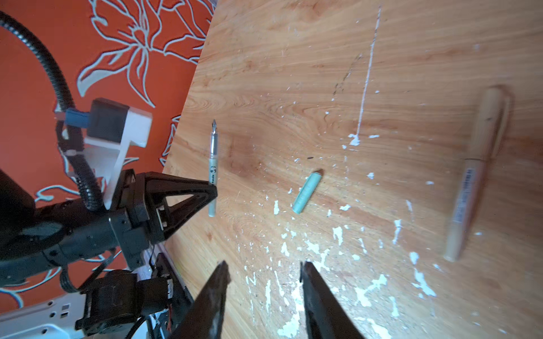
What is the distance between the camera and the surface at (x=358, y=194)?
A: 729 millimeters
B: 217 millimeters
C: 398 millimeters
B
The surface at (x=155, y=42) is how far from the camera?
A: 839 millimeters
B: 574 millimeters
B
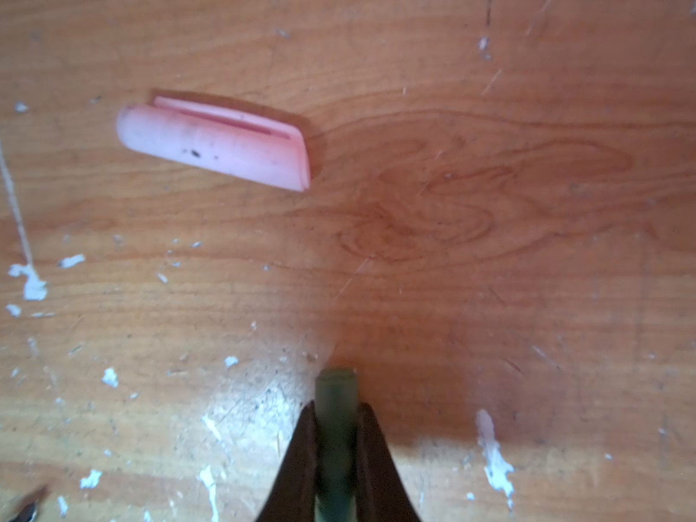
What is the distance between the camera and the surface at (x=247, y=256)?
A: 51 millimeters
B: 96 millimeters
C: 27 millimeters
B
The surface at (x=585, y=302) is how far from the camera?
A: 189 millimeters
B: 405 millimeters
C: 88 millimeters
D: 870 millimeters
C
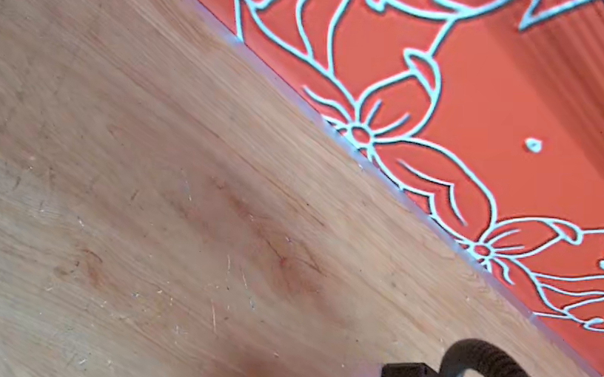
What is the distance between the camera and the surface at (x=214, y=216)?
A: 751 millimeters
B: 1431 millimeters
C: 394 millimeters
C
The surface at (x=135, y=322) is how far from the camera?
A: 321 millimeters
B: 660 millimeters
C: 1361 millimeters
A
